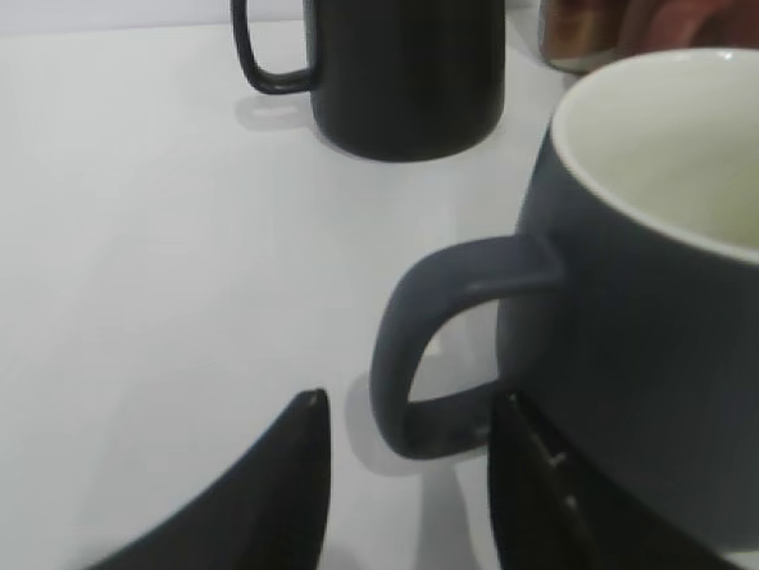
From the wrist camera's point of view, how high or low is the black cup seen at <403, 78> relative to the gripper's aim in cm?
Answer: Up 5.2 cm.
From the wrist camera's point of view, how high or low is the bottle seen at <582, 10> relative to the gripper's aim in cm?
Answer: Up 7.8 cm.
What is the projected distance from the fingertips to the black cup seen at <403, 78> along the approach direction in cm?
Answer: About 15.8 cm.
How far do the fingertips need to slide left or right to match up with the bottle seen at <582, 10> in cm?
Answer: Right 8.9 cm.
